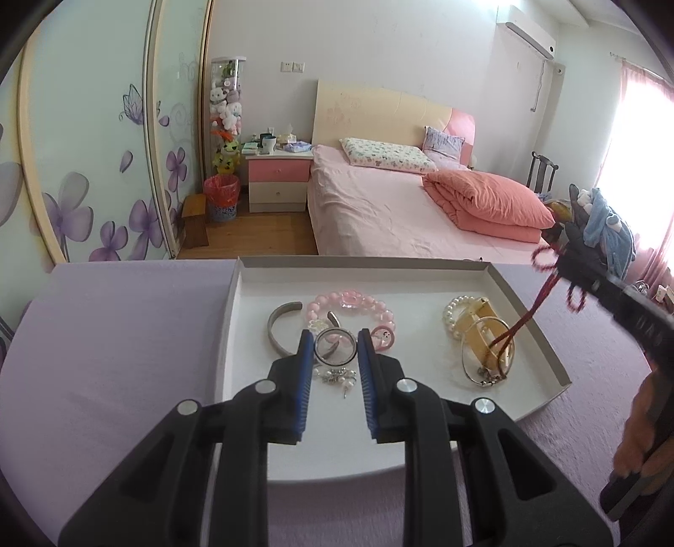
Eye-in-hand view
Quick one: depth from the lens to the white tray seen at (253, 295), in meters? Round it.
Relative to the camera, the white tray seen at (253, 295) sits at a depth of 0.25 m.
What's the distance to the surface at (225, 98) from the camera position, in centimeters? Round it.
The camera sees the surface at (225, 98) at a depth of 136 cm.
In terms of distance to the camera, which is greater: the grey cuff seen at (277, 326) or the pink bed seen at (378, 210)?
Of the grey cuff seen at (277, 326) and the pink bed seen at (378, 210), the camera is farther from the pink bed.
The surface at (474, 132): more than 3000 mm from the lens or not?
no
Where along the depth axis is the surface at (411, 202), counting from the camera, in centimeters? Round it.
From where the picture was taken, the surface at (411, 202) is about 129 cm away.
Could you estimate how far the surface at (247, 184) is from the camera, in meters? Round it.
The surface at (247, 184) sits 1.83 m from the camera.
